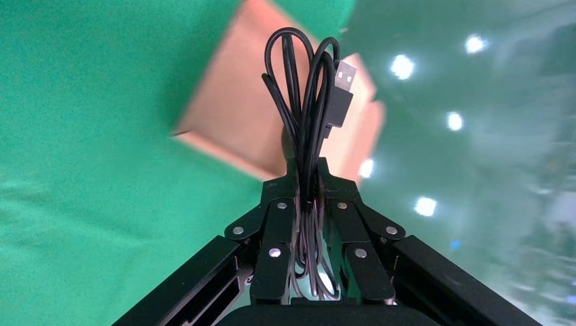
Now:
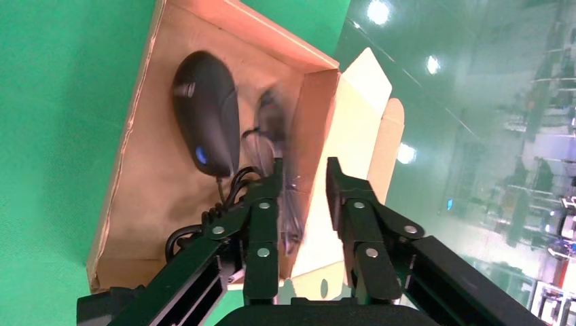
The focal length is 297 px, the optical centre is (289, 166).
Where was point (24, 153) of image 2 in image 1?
[174, 69]
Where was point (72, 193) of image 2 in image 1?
[190, 96]
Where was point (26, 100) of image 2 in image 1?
[181, 43]
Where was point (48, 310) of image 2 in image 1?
[167, 157]
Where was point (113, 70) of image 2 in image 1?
[220, 37]
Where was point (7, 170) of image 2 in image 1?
[166, 75]
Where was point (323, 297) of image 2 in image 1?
hidden
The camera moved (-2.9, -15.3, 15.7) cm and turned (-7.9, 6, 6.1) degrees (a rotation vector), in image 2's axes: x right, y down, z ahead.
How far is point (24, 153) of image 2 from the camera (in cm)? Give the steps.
Same point in image 1: (174, 69)
Lens distortion: small
With the camera's turn undone = (174, 69) rotated by (7.9, -6, -6.1) degrees = (115, 31)
Parallax in y = 31 - 153 = -122 px
Pixels from centre = 31 - 166 = -135 px
Depth = (focal length · move down - pixels from centre · move ahead) / parallax = (297 · (-15.3) - (-135) · 15.7) / (-122) = (-4544.1 - (-2119.5)) / (-122) = -2424.6 / (-122) = 19.9 cm
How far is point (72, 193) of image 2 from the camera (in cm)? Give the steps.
Same point in image 1: (190, 96)
Lens distortion: small
With the camera's turn undone = (190, 96) rotated by (7.9, -6, -6.1) degrees = (139, 61)
Parallax in y = 61 - 193 = -132 px
Pixels from centre = 61 - 166 = -105 px
Depth = (focal length · move down - pixels from centre · move ahead) / parallax = (297 · (-15.3) - (-105) · 15.7) / (-132) = (-4544.1 - (-1648.5)) / (-132) = -2895.6 / (-132) = 21.9 cm
